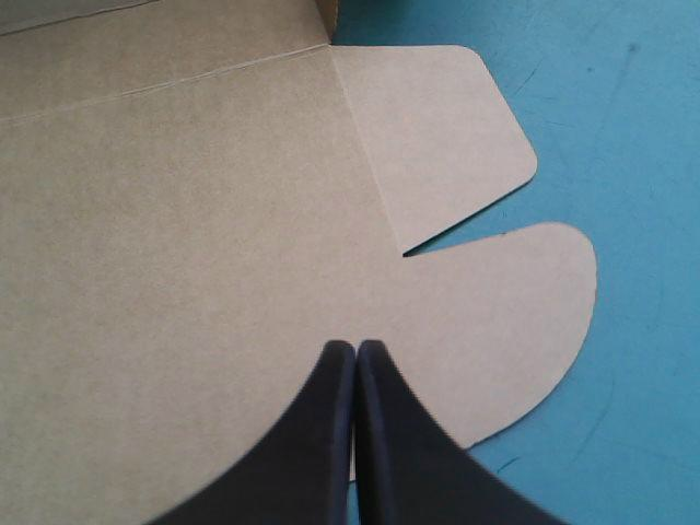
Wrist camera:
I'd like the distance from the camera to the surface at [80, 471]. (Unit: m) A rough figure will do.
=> 0.25 m
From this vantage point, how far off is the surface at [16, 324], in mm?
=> 290 mm
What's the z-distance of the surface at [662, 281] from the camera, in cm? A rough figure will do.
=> 28 cm
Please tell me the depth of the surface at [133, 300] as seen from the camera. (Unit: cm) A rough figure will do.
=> 29 cm
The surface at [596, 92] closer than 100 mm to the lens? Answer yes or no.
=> no
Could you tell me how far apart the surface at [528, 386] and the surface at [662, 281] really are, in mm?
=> 95 mm
